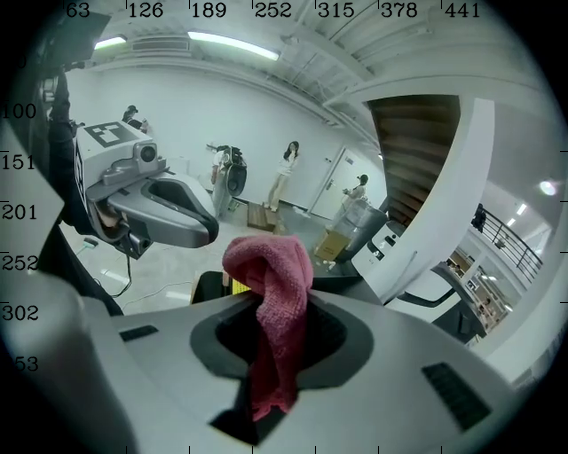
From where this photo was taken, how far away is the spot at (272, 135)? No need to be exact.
2.6 meters

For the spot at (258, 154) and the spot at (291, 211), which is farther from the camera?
the spot at (291, 211)

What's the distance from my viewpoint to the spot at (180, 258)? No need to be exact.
1.4 meters

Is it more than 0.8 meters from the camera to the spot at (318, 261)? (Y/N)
Y

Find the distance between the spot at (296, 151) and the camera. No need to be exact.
2.6 meters

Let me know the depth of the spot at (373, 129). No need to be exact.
2.1 meters

